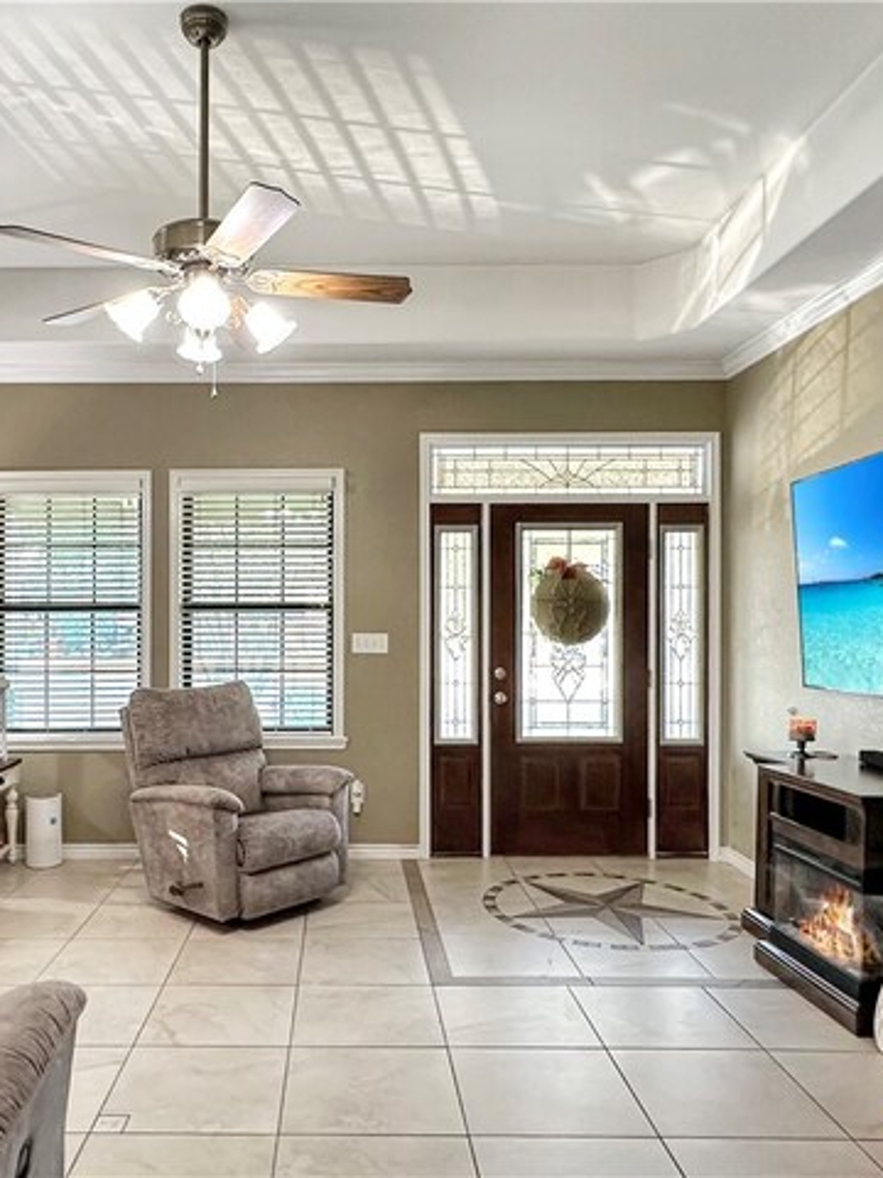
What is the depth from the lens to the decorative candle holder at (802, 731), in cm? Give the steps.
Edges: (797, 710), (797, 759)
Physical size parallel to the image plane ≈ 19.7 cm
Apparent size = 759 − 710 = 49 px
Focal length ≈ 930 px
Distance from the camera = focal length × physical size ÷ apparent size = 930 × 19.7 ÷ 49 = 373.9 cm
